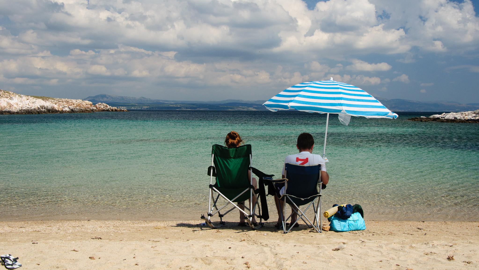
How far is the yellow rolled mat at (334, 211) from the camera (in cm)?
505.5
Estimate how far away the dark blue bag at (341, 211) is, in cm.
494.9
